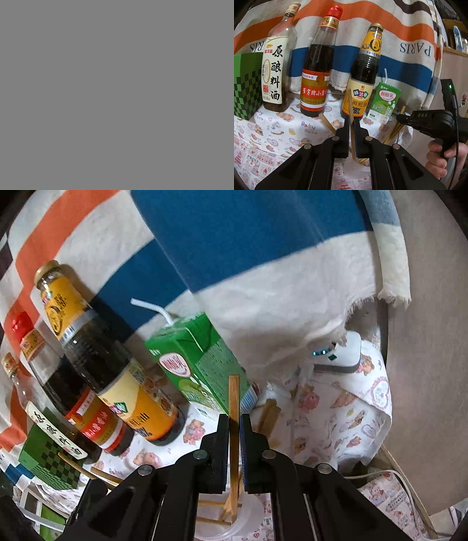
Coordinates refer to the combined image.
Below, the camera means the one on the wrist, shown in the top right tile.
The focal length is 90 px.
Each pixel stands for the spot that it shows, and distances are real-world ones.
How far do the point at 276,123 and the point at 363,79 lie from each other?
0.21 meters

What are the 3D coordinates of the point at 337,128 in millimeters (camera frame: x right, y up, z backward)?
(-28, -66, -182)

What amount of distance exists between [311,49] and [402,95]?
0.27 m

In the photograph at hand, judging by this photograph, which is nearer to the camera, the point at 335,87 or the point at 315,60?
the point at 315,60

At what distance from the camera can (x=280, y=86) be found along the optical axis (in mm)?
140

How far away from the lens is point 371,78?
0.19 meters

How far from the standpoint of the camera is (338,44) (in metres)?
0.20

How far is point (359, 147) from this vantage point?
0.07 m

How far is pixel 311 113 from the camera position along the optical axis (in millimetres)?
185

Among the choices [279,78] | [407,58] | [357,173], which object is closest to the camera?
[279,78]

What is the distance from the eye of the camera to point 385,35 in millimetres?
190

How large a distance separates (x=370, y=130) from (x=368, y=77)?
0.14m

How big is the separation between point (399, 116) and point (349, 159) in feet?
0.51

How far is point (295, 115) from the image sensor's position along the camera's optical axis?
17.3 cm

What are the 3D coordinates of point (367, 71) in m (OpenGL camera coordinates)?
(0.034, 0.055, -0.178)

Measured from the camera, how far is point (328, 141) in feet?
0.24

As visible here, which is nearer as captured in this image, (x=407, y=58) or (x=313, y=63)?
(x=313, y=63)
